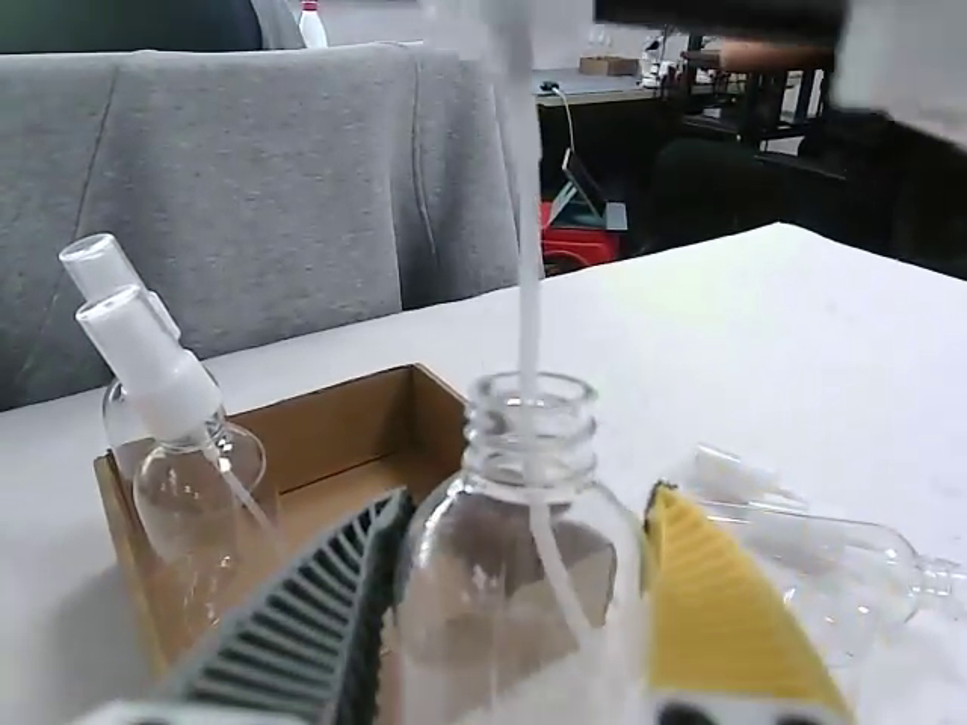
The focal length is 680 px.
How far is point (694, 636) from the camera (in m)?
0.086
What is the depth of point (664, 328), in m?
0.506
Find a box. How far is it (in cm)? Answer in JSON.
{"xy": [360, 438], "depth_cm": 35.0}
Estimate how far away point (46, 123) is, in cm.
39.6
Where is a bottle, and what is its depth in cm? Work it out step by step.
Position in the image: (522, 565)
Edge pixels: (402, 549), (644, 549)
Apparent size = 644 − 402 = 242 px
Real size ≈ 3.9 cm
Depth = focal length × real size / apparent size = 680 × 3.9 / 242 = 11.0 cm
